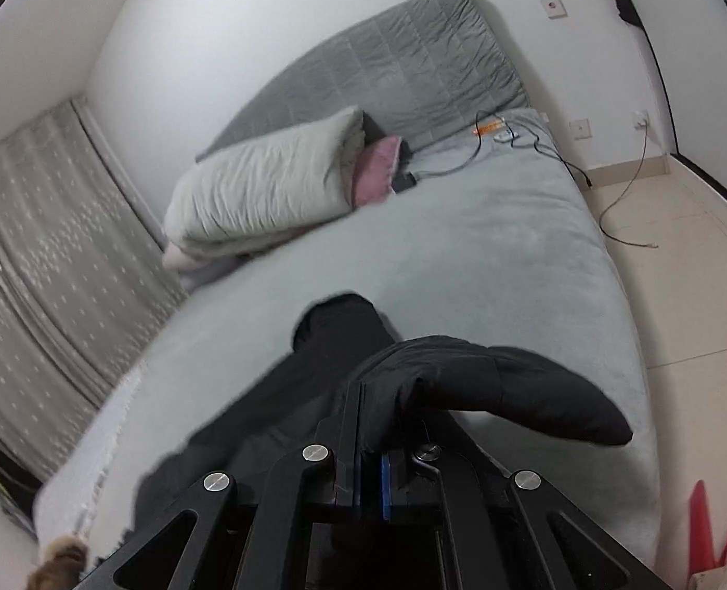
Which sits closer to the camera, the grey bed @ x=502, y=265 or point x=218, y=58, in this frame? The grey bed @ x=502, y=265
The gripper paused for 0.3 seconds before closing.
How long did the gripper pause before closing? The gripper paused for 0.3 seconds.
Can you tell me which is farther away, point x=580, y=456 or point x=563, y=415? Point x=580, y=456
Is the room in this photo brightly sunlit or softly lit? Softly lit
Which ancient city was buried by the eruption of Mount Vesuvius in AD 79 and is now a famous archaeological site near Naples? Pompeii was buried by the eruption of Mount Vesuvius.
At what distance from the camera does point x=504, y=141 appear? Roughly 81.8 centimeters
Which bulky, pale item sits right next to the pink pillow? A folded quilt
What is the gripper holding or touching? A black garment
